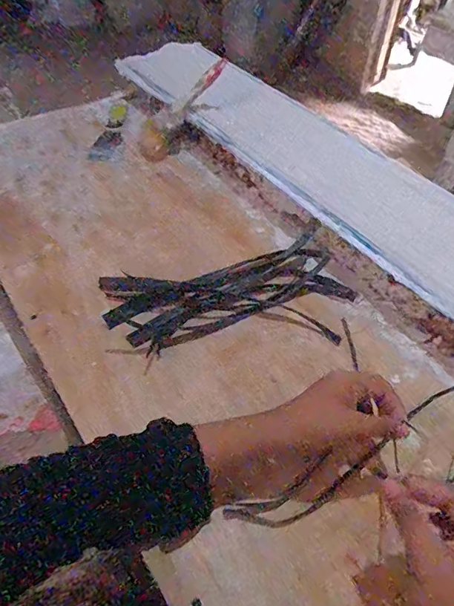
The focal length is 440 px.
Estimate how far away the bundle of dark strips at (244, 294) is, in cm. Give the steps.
Edges: (113, 351), (349, 287)
Physical size ≈ 30.5 cm
Size in the image = sqrt((349 - 113)^2 + (351 - 287)^2) = 245 px
Distance from the camera = focal length * physical size / size in the image = 440 * 30.5 / 245 = 54.8 cm
